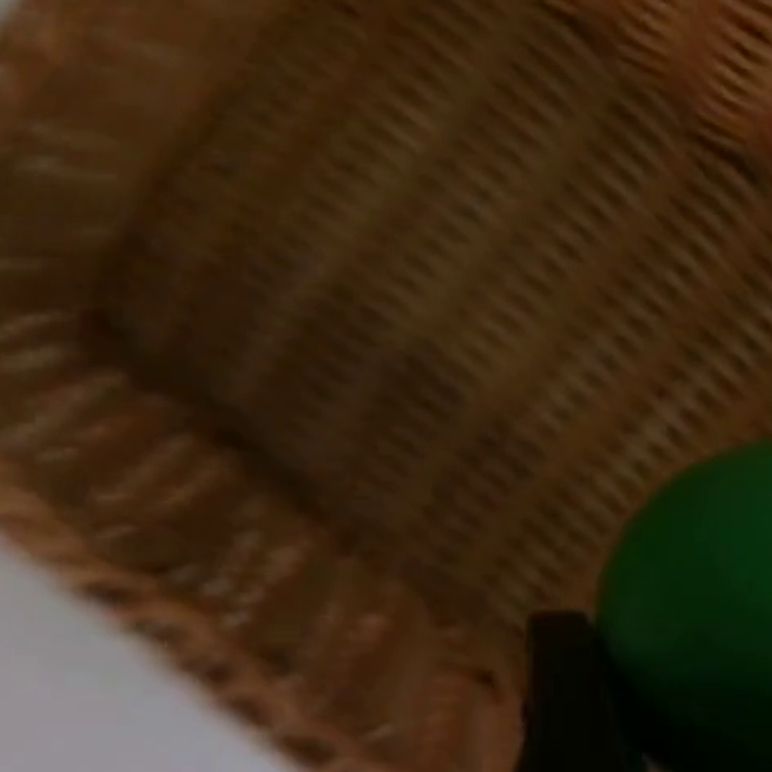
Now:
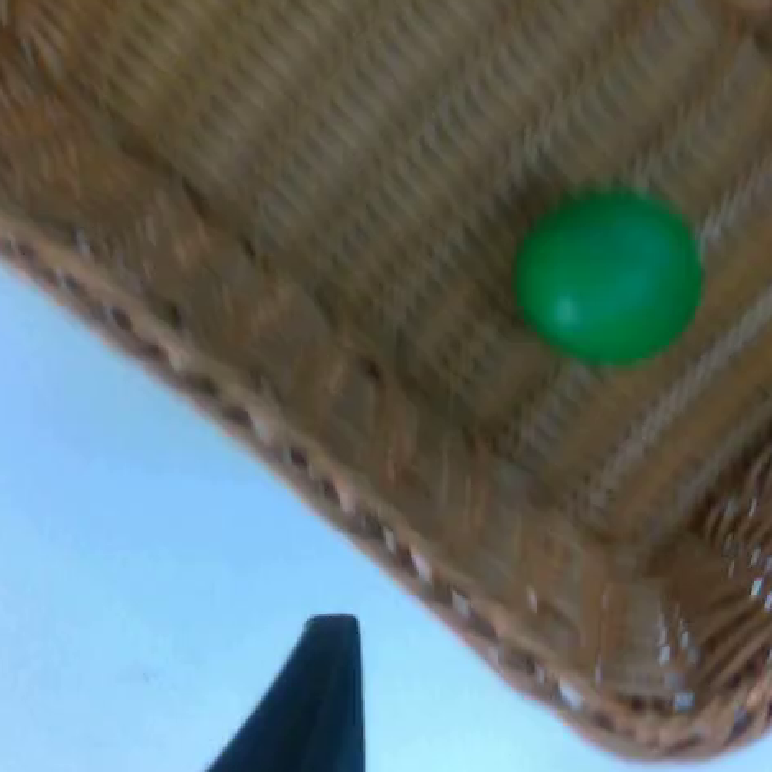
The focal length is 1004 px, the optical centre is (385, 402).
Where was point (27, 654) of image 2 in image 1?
out of view
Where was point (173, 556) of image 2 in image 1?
out of view
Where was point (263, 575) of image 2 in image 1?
out of view
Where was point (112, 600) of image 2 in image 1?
out of view
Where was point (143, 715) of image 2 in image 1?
out of view
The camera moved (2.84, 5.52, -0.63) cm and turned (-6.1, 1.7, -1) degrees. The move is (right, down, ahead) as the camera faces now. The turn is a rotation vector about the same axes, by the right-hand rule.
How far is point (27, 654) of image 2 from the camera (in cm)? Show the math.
In image 1: out of view, so can't triangulate
Depth by eye ≈ 29.0 cm
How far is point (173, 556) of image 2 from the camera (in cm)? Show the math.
In image 1: out of view, so can't triangulate
Depth by eye ≈ 28.5 cm
